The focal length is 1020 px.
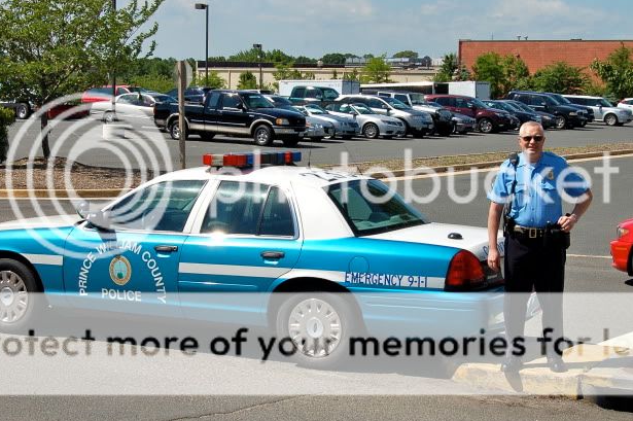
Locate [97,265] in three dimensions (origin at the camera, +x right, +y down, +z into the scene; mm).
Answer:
(-1763, 439, 8198)

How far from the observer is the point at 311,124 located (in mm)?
35927

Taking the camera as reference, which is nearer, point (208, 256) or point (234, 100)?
point (208, 256)

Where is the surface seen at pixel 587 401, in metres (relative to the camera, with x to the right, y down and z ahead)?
(1.84, 1.30, 6.91)

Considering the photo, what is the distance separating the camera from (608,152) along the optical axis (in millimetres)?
32103

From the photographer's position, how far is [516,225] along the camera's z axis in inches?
275

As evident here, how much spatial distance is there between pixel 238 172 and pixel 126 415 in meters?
2.43

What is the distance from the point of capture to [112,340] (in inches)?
335

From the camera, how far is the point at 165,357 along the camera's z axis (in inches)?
313

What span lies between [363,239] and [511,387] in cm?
150

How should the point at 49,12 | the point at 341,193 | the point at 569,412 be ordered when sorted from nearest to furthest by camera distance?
the point at 569,412
the point at 341,193
the point at 49,12

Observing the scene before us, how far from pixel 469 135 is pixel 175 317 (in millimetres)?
36847

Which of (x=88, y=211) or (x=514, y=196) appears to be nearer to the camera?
(x=514, y=196)

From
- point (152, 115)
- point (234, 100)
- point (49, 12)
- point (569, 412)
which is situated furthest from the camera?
point (152, 115)

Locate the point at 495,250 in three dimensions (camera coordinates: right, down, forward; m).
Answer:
(1.23, 0.27, 6.97)

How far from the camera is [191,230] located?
799 centimetres

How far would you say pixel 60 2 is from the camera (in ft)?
73.9

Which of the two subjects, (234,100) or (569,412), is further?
(234,100)

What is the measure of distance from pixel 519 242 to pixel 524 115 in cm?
4186

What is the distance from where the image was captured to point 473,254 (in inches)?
288

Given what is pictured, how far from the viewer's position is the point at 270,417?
645 cm

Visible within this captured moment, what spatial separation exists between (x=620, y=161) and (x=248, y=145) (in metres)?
11.9

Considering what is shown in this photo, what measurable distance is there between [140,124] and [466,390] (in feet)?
115
